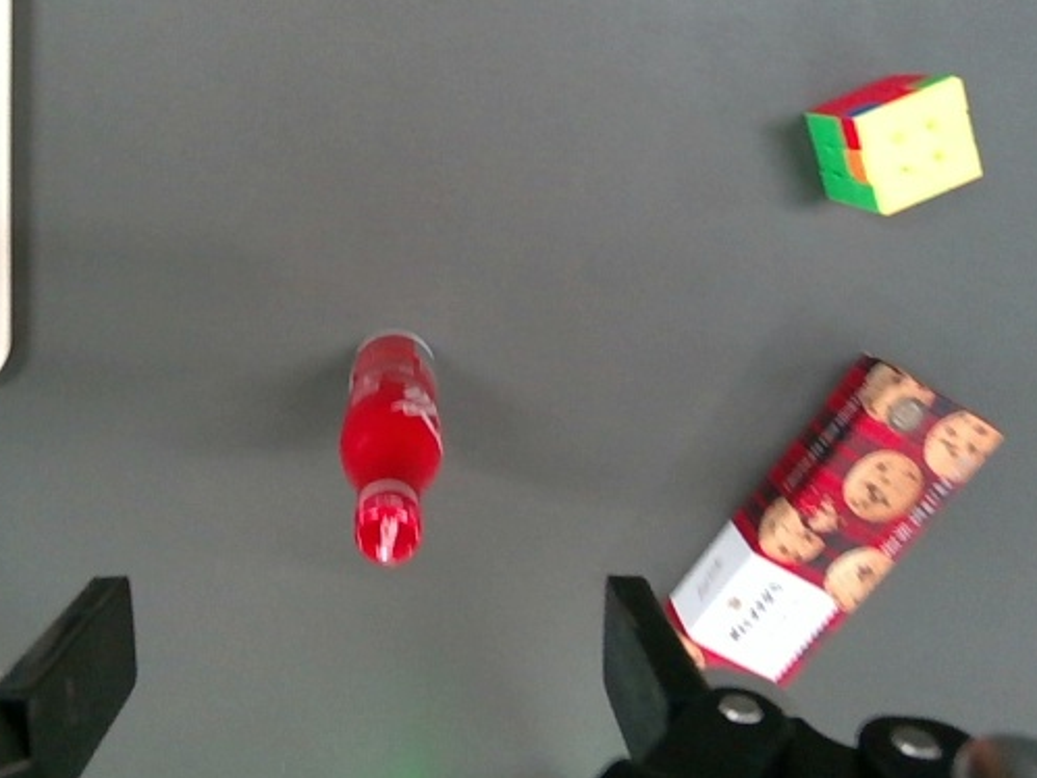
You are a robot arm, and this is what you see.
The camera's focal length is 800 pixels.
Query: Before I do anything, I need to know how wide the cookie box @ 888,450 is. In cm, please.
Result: 9.6 cm
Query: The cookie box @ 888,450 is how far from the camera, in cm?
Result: 49.6 cm
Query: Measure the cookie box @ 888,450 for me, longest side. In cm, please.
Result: 22.7 cm
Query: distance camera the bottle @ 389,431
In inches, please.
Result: 15.2 in
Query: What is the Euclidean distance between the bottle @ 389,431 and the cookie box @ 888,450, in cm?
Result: 32.8 cm
